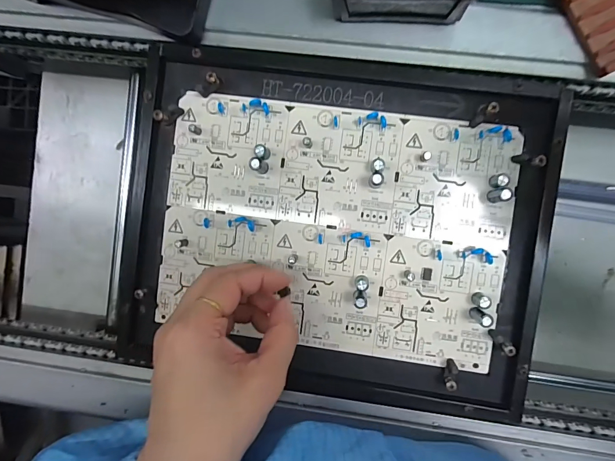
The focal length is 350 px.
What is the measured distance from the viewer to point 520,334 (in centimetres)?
25.2

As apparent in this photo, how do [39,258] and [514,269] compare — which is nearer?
[514,269]

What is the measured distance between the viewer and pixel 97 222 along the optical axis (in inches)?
16.51

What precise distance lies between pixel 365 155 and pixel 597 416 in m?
0.295

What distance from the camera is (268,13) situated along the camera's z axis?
26.7 cm

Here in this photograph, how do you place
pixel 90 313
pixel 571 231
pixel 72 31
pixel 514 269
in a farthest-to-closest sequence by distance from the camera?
pixel 90 313 → pixel 571 231 → pixel 72 31 → pixel 514 269

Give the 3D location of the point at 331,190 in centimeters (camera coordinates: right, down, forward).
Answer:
(2.0, -3.1, 27.4)

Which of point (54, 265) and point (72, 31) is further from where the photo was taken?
point (54, 265)

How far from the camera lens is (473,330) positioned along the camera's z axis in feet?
0.864

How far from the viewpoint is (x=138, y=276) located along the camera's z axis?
0.292 m

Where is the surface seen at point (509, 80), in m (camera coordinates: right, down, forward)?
(0.152, -0.113, 0.253)

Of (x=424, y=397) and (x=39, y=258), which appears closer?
(x=424, y=397)

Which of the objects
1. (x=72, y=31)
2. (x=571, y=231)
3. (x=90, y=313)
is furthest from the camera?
(x=90, y=313)

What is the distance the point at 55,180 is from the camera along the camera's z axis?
0.413 metres

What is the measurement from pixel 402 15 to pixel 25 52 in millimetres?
342

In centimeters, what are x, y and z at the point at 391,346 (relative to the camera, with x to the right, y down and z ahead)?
(6.7, 9.2, 27.3)

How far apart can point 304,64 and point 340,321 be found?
20.2cm

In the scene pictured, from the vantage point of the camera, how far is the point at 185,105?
286 mm

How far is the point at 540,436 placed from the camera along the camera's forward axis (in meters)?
0.257

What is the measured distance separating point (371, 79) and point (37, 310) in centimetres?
44.7

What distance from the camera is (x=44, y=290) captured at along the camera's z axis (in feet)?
1.396

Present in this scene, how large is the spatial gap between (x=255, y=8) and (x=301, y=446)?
0.308m

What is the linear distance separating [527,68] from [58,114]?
468mm
